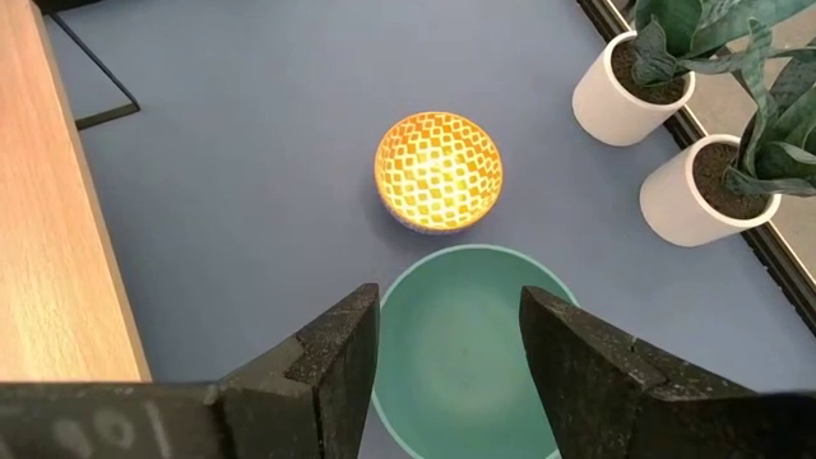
Question: How would the gripper need to translate, in its own coordinates, for its tips to touch the green bowl at (457, 403)? Answer in millimeters. Return JSON. Use signs: + is right and up and forward.
Answer: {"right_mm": 25, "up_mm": -181, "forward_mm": 154}

Question: What distance is the yellow-orange patterned bowl at (437, 163) from the camera at? Answer in millimeters. Return JSON.
Answer: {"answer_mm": 390}

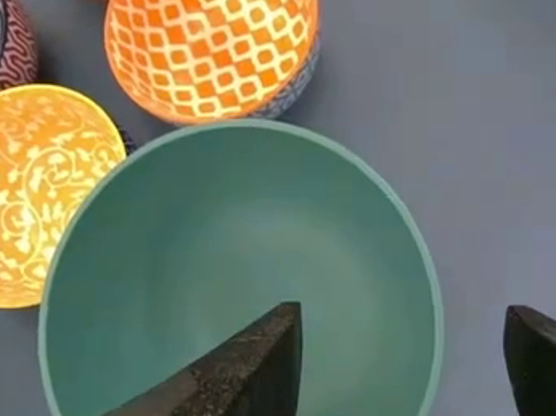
Question: What distance is the yellow-orange patterned bowl at (28, 151) from the camera at? Answer in millimeters. Return JSON.
Answer: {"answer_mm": 308}

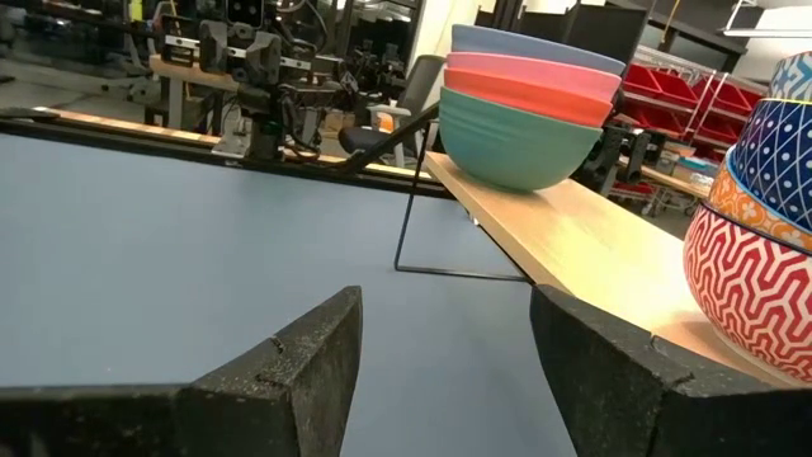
Question: What distance is the green bowl at (514, 147) from the camera at? Answer in millimeters. Return JSON.
Answer: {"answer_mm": 313}

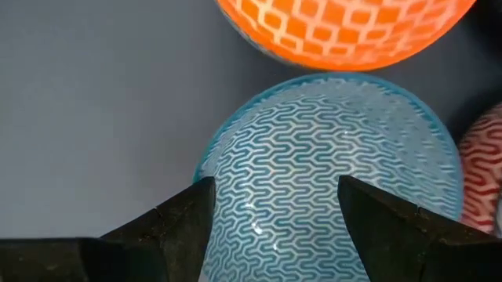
Question: What distance is the patterned bowl at (328, 34) from the camera at? Answer in millimeters. Return JSON.
Answer: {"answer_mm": 87}

